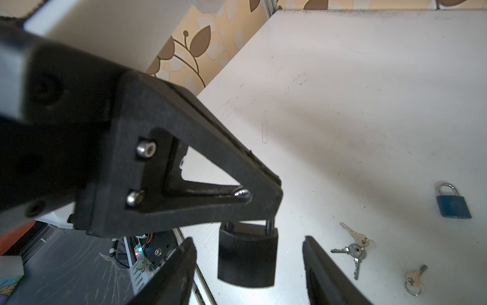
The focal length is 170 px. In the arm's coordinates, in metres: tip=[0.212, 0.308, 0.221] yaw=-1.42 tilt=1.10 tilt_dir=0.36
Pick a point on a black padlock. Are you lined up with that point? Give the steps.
Black padlock: at (247, 256)
Spot straight below the gripper: (247, 245)
Error right in the picture ≈ 0.001 m
Error up in the picture ≈ -0.005 m
Picture right, in the arm's axes = (cos(yaw), sin(yaw)) = (cos(-1.42), sin(-1.42)) = (0.150, -0.989)
Picture up, in the arm's axes = (-sin(yaw), cos(yaw)) = (0.989, 0.150)
Move = error right · picture right + error up · picture up = 0.001 · (0.150, -0.989) + (-0.005) · (0.989, 0.150) = (-0.005, -0.002) m
Target = tip + move = (0.212, 0.308) + (-0.005, -0.002) = (0.207, 0.306) m
Length of the move = √((-0.005)² + (-0.002)²) = 0.005 m
Lined up (within 0.02 m)? 0.005 < 0.02, so yes
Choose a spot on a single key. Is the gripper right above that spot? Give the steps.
Single key: at (413, 277)
Spot straight below the gripper: (247, 245)
Error right in the picture ≈ 0.130 m
Error up in the picture ≈ -0.019 m
Picture right, in the arm's axes = (cos(yaw), sin(yaw)) = (cos(-1.42), sin(-1.42)) = (0.150, -0.989)
Picture up, in the arm's axes = (-sin(yaw), cos(yaw)) = (0.989, 0.150)
Move = error right · picture right + error up · picture up = 0.130 · (0.150, -0.989) + (-0.019) · (0.989, 0.150) = (0.001, -0.131) m
Target = tip + move = (0.212, 0.308) + (0.001, -0.131) = (0.213, 0.177) m
Length of the move = √(0.001² + (-0.131)²) = 0.131 m
Lined up (within 0.02 m)? 0.131 ≥ 0.02, so no
